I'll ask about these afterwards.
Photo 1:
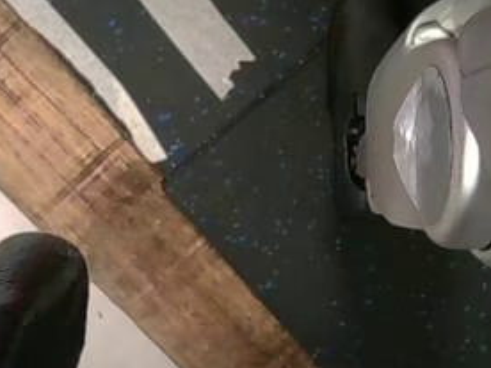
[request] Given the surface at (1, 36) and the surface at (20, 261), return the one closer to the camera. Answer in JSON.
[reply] {"value": "surface at (20, 261)"}
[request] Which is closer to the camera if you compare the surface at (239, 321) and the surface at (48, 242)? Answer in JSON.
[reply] {"value": "surface at (48, 242)"}
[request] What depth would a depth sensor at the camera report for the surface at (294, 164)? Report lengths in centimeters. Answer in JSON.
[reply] {"value_cm": 62.2}
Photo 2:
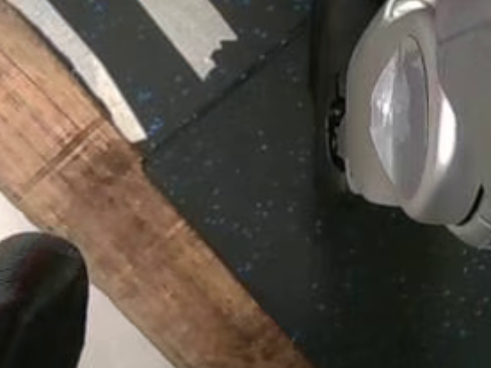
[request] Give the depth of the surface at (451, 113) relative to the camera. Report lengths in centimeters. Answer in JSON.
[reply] {"value_cm": 22.1}
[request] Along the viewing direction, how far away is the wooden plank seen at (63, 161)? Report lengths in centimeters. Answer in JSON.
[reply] {"value_cm": 65.6}
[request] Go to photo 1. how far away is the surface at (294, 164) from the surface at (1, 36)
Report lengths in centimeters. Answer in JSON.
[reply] {"value_cm": 28.6}
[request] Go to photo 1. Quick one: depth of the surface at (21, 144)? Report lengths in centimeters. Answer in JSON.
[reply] {"value_cm": 65.4}
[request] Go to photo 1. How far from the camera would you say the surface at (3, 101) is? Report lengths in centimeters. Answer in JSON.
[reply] {"value_cm": 64.8}
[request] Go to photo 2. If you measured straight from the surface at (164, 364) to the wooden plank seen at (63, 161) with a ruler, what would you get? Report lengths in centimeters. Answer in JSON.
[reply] {"value_cm": 26.3}
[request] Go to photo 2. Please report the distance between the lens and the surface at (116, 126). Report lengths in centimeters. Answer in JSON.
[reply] {"value_cm": 62.6}
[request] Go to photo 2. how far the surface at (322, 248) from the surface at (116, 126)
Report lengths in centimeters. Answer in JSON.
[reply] {"value_cm": 20.9}
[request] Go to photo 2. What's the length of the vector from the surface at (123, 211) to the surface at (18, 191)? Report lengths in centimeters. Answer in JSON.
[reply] {"value_cm": 9.7}
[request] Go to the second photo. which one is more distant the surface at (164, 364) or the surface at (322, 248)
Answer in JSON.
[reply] {"value": "surface at (164, 364)"}
